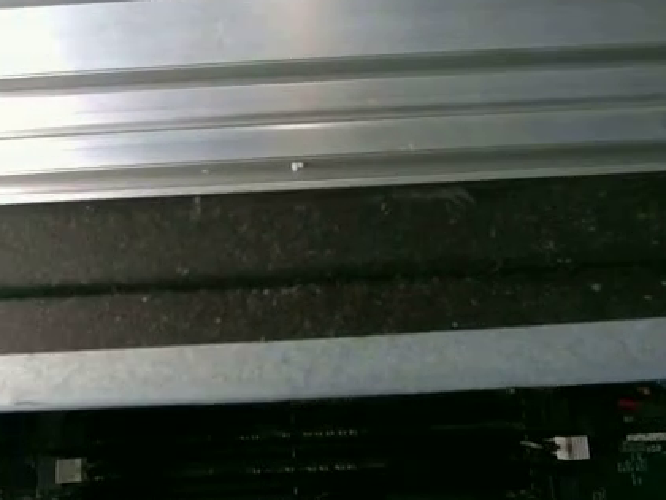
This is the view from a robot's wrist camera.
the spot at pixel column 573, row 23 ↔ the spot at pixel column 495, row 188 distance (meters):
0.23
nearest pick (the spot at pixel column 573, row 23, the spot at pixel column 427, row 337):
spot at pixel column 427, row 337
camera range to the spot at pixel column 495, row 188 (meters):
0.06
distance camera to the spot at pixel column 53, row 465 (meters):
0.19
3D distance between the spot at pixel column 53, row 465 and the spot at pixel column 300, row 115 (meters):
0.15
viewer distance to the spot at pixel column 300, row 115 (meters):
0.24
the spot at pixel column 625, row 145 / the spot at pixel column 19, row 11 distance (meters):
0.24
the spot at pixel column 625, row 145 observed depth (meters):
0.24
